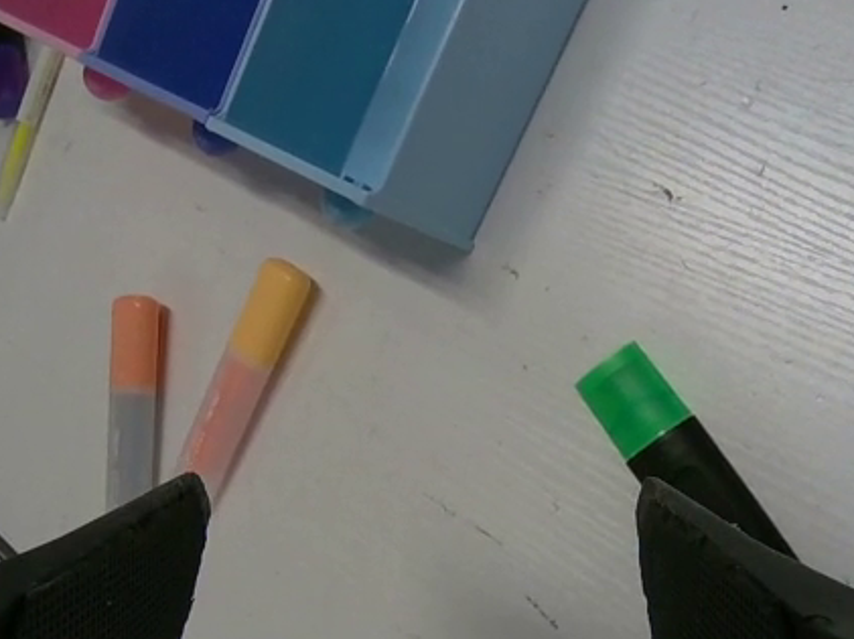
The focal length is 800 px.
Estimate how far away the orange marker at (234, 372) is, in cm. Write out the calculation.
Physical size ≈ 2.2 cm
Edges: (217, 365), (263, 386)
Size in the image = √((263 - 217)² + (386 - 365)²) = 51 px
Distance from the camera = focal length × physical size / size in the image = 800 × 2.2 / 51 = 34.5 cm
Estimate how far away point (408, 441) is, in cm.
31.5
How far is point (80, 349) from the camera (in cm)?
40.3
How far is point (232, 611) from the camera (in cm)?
35.3
